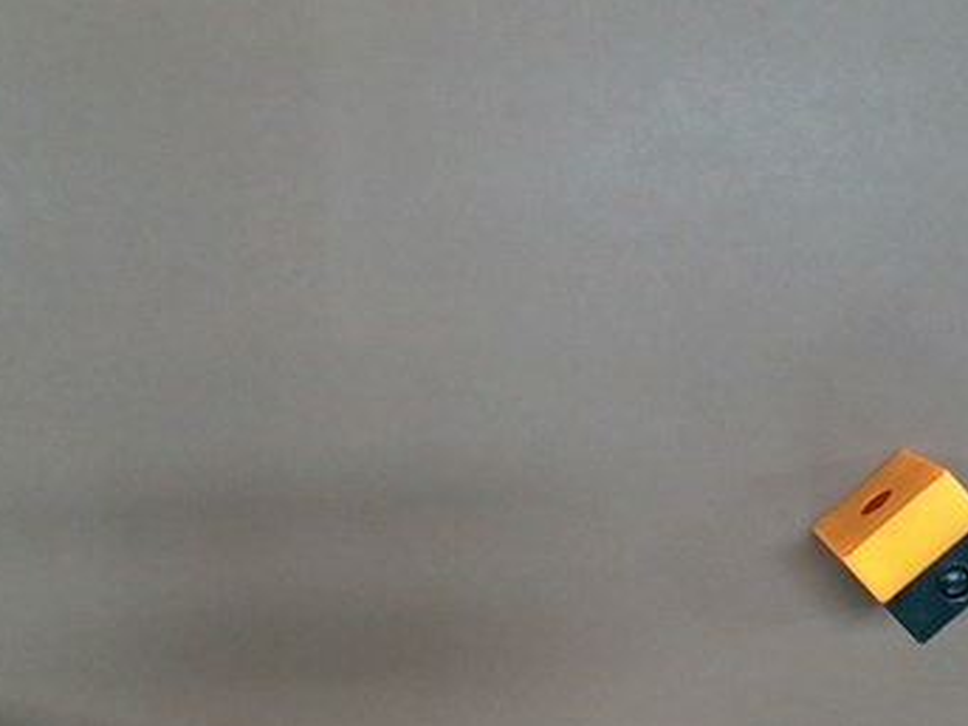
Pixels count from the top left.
width (the orange block) (mm) = 71
the orange block distance from lens (mm) = 569
